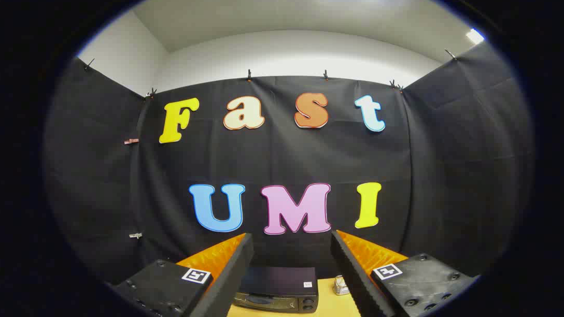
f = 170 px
[request] Between the black toaster oven near (279, 289) and the point at (266, 275), what's the distance? In inches, please. Round it. Tell me briefly.
[reply] Around 4 in.
[request] How much larger is the depth of the point at (193, 242) than that of the black toaster oven near (279, 289)? In inches, please. Round it. Answer in a sentence.
[reply] Depth difference is 14 in.
[request] Is the point at (188, 187) more in the foreground than the point at (315, 278)? Yes or no?
[reply] No
[request] How far is the point at (214, 89) beyond the point at (195, 234) as seen from the camera? In inches, please. Round it. Tell me briefly.
[reply] Estimated 8 in.
[request] which is deeper the point at (266, 275) or the point at (265, 204)
Tell me briefly.
[reply] Probably the point at (265, 204).
